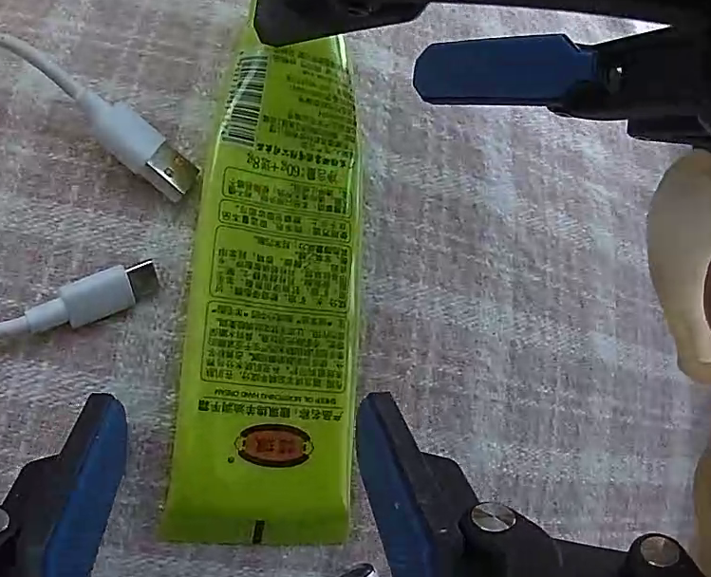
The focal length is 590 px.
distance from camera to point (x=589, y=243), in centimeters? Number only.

20.0

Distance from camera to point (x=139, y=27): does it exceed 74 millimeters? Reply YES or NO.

YES.

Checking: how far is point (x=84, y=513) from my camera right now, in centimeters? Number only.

8.1

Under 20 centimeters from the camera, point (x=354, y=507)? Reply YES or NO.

YES.

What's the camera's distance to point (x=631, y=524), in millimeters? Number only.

177

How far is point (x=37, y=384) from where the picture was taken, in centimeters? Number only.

11.6

